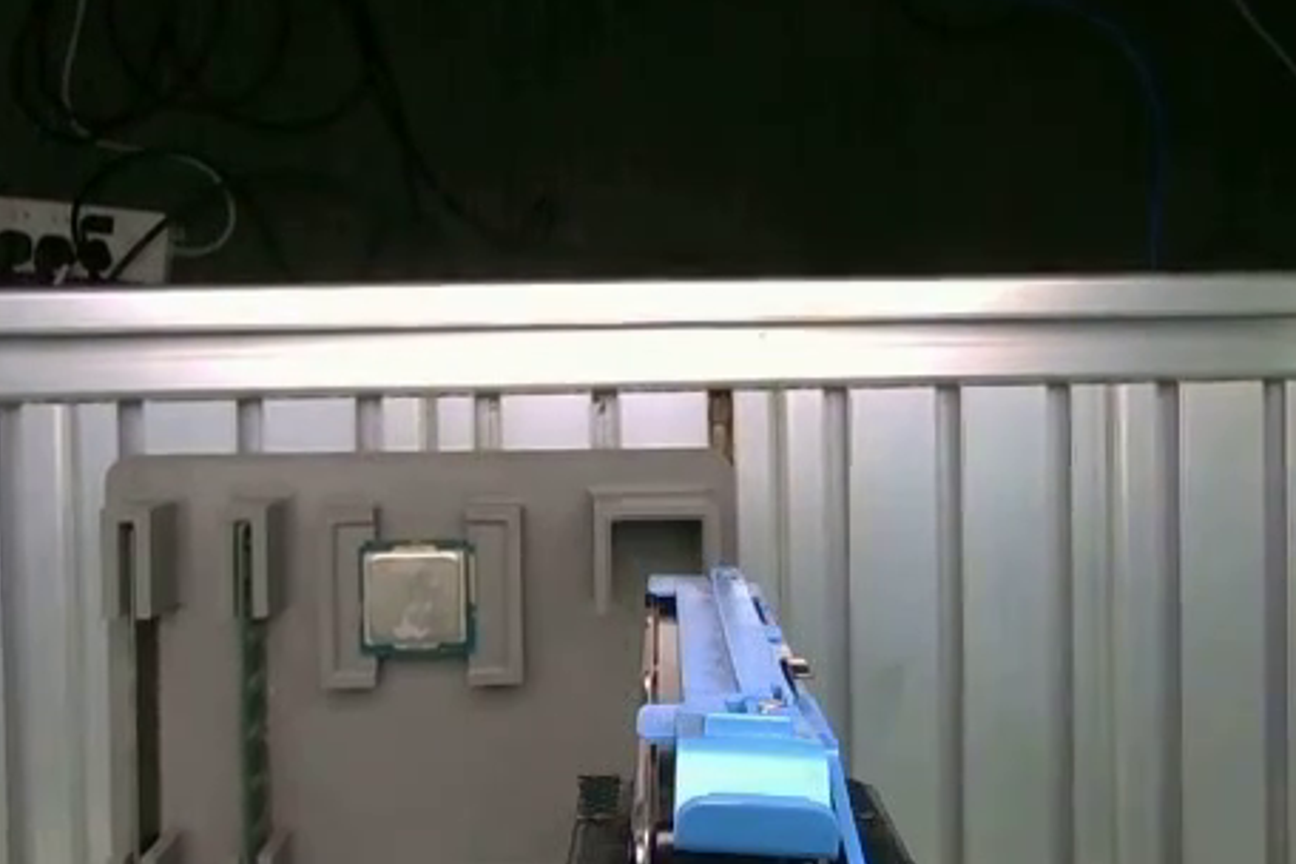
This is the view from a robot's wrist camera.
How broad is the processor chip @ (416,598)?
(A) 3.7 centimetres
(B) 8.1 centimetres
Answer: (A)
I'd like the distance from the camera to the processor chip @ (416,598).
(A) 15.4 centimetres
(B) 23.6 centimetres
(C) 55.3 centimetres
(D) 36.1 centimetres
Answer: (D)
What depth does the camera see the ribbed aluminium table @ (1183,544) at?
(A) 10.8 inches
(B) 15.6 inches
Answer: (B)
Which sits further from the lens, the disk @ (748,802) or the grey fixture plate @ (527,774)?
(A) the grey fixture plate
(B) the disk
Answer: (A)
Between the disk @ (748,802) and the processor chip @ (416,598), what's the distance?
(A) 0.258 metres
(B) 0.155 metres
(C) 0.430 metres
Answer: (A)
